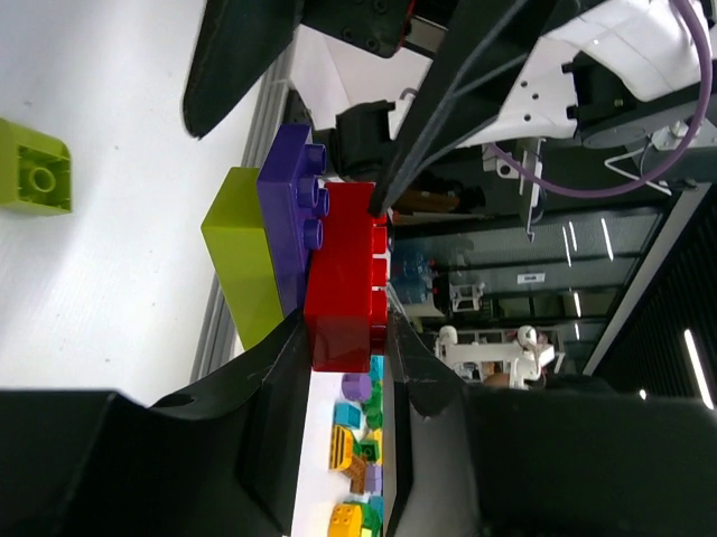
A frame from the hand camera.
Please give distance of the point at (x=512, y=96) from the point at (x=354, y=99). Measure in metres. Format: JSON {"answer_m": 0.448}
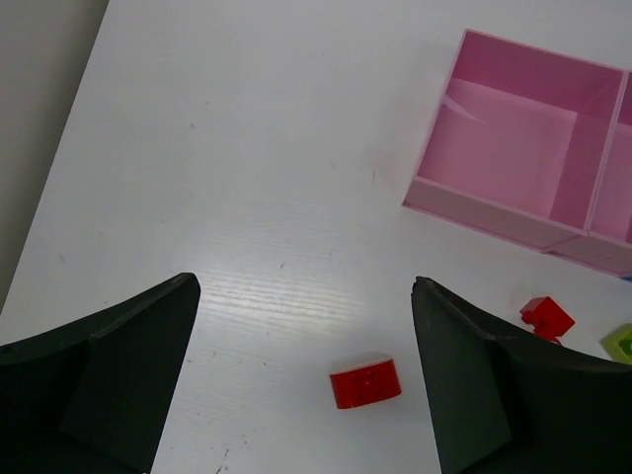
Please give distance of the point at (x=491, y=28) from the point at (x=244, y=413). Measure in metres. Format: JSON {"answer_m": 0.500}
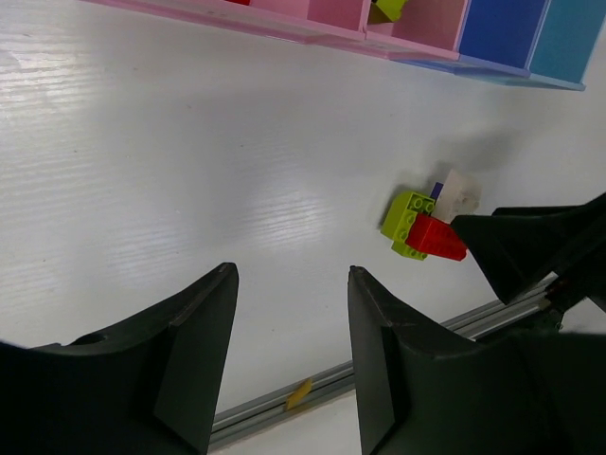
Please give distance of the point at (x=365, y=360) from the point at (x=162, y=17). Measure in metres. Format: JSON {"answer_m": 0.232}
